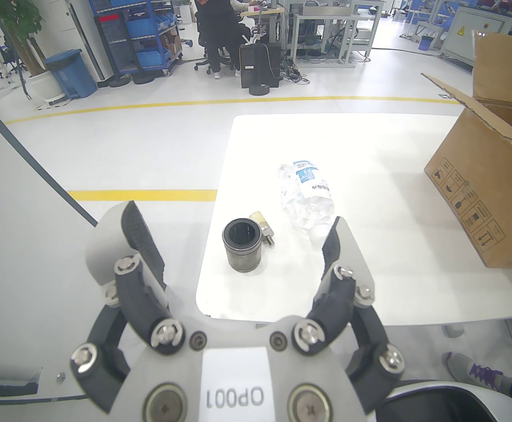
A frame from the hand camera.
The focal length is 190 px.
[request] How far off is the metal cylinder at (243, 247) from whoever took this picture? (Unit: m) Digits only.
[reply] 0.24
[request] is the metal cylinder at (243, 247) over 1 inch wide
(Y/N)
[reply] Y
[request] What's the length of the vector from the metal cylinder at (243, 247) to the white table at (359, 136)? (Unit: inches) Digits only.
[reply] 19
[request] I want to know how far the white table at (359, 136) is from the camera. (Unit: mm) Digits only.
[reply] 507
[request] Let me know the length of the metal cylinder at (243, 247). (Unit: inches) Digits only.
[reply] 3
